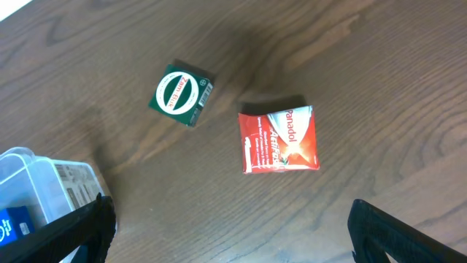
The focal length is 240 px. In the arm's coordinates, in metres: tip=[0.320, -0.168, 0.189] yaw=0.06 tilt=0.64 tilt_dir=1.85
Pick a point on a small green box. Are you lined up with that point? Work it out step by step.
Small green box: at (184, 90)
Where the gripper would land if it went straight down: (259, 191)
Error right in the picture ≈ -0.090 m
Error up in the picture ≈ 0.123 m
Picture right, in the arm's axes = (cos(yaw), sin(yaw)) = (cos(0.06), sin(0.06)) = (0.998, 0.060)
Picture up, in the arm's axes = (-sin(yaw), cos(yaw)) = (-0.060, 0.998)
Move = error right × picture right + error up × picture up = -0.090 × (0.998, 0.060) + 0.123 × (-0.060, 0.998) = (-0.097, 0.117) m
New position = tip + move = (0.320, -0.168) + (-0.097, 0.117) = (0.223, -0.051) m
Length of the move = √((-0.097)² + 0.117²) = 0.152 m
Lined up (within 0.02 m)? 0.152 ≥ 0.02, so no
